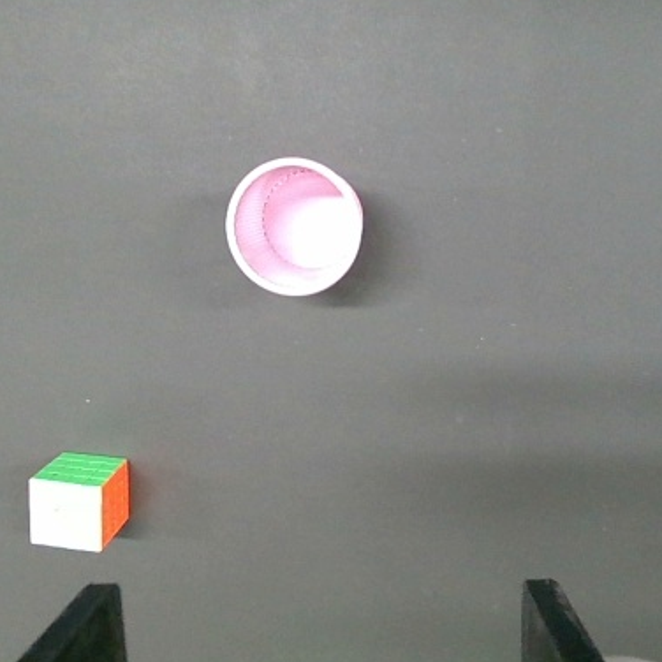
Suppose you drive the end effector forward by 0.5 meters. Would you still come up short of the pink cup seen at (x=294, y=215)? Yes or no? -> no
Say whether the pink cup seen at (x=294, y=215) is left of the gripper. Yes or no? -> yes
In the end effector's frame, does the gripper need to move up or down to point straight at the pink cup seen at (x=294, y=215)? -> up
